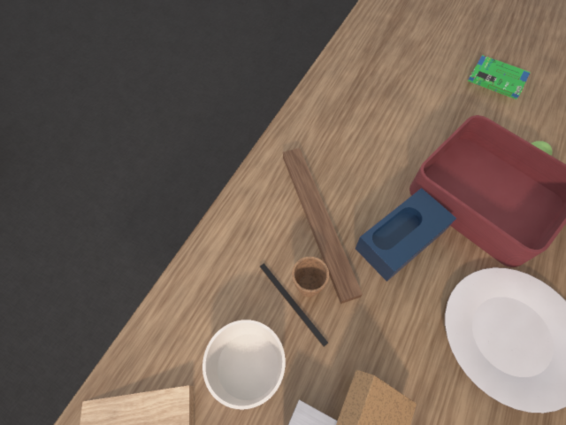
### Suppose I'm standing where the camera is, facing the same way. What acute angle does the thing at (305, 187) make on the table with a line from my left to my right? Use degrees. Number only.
72

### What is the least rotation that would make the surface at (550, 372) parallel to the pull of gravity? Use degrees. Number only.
67

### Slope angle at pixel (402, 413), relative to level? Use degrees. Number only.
35

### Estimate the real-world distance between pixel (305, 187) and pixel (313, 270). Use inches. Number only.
6

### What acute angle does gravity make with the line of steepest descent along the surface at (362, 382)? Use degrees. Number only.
35

